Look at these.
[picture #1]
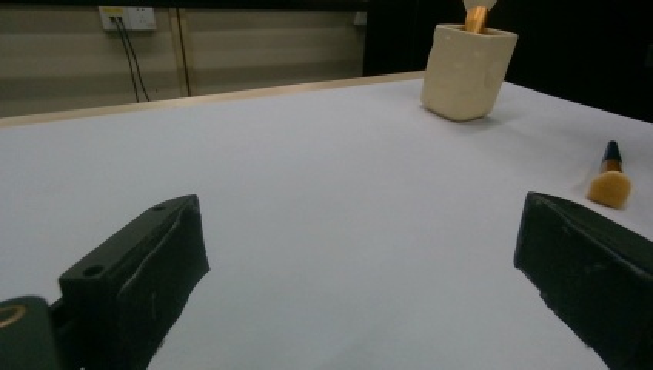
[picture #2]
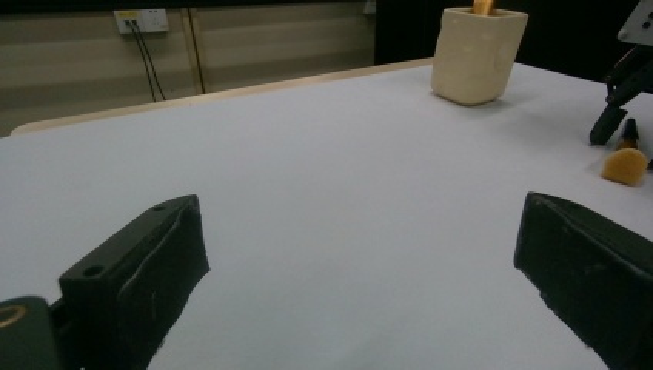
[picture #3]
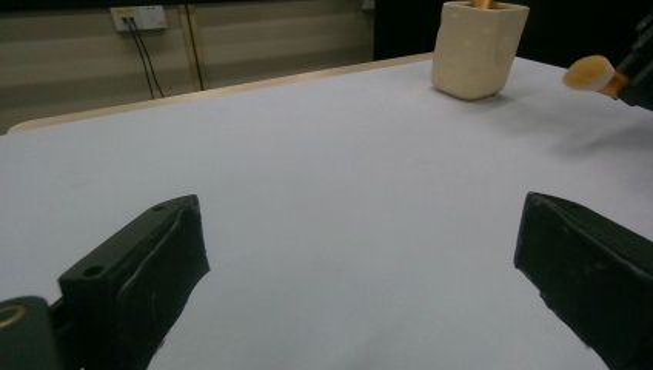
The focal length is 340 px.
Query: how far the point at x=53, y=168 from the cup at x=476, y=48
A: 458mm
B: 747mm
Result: A
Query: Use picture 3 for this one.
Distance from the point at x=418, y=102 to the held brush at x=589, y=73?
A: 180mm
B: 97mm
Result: A
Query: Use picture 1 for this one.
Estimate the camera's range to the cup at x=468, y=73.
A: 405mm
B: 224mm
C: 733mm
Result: A
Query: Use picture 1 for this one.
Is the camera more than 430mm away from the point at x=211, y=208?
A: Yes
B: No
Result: B
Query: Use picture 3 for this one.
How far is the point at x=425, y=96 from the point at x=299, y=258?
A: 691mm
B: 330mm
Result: B
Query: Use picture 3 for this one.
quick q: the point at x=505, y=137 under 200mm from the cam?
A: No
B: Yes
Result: A
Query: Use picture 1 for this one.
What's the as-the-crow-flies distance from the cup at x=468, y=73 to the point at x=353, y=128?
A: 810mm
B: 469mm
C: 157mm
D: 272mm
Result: C
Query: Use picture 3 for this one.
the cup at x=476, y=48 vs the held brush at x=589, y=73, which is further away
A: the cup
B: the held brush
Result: A
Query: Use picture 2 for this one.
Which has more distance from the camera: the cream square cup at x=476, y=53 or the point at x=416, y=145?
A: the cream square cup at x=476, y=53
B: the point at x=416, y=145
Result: A
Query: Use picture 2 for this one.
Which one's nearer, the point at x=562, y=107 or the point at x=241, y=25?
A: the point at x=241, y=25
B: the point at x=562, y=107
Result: B
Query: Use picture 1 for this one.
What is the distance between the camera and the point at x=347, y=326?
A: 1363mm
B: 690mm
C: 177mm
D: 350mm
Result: C
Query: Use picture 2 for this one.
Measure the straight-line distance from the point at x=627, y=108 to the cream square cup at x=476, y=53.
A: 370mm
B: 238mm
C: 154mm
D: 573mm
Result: B
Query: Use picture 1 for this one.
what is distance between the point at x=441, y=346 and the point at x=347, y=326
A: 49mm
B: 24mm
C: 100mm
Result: A
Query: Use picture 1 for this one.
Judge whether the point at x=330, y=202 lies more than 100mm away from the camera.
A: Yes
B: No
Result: A
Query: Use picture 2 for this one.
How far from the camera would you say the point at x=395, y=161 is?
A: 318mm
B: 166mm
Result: A
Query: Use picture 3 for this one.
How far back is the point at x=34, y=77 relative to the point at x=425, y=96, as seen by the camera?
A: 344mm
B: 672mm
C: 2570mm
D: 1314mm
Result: B
